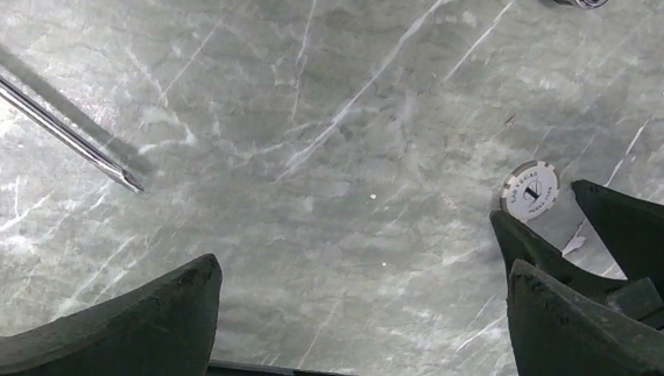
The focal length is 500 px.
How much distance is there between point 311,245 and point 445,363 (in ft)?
0.47

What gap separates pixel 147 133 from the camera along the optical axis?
0.22 metres

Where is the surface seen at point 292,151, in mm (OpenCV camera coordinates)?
(-18, -17, 242)

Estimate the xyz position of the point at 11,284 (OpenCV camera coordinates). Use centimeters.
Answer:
(-14.1, 4.3, 23.4)

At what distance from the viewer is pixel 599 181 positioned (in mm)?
301

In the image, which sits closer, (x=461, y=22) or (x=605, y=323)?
(x=605, y=323)

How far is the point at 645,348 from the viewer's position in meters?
0.08

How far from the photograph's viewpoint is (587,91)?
27.1 cm

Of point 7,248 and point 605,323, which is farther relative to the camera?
point 7,248

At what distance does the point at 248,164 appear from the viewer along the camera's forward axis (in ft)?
0.78

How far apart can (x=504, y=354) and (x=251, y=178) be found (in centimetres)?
22.9

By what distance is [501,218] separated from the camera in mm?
273

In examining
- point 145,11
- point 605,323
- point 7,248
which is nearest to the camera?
point 605,323

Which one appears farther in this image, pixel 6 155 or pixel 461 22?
pixel 461 22

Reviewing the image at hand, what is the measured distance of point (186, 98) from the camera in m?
0.22

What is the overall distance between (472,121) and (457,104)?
0.01 meters

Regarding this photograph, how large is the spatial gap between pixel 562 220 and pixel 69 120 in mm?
272

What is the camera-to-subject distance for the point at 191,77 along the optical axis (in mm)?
216

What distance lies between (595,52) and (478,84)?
7.3 cm

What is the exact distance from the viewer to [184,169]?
23.2 centimetres

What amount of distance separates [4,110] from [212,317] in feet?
0.42

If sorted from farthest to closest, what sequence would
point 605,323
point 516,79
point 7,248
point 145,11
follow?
point 516,79 > point 7,248 > point 145,11 > point 605,323

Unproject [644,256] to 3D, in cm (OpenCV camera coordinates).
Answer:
(16.6, 3.6, 24.9)
